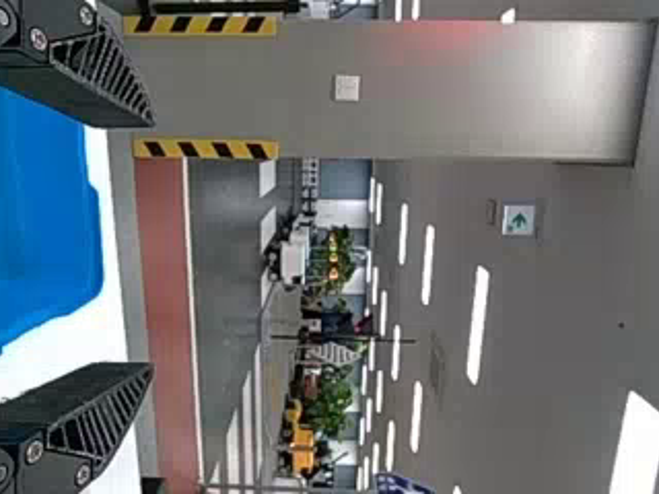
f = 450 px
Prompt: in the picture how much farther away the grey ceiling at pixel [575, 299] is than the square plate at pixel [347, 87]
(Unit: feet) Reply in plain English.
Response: The depth gap between the square plate at pixel [347, 87] and the farther grey ceiling at pixel [575, 299] is 2.1ft.

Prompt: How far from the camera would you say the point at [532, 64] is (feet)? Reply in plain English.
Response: From where the picture was taken, the point at [532, 64] is about 7.5ft away.

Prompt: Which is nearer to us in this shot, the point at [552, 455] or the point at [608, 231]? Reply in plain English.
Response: The nearer to the camera, of the point at [552, 455] and the point at [608, 231], is the point at [608, 231].

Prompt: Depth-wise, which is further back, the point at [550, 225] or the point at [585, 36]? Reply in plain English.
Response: Out of the point at [550, 225] and the point at [585, 36], the one further from the camera is the point at [550, 225].

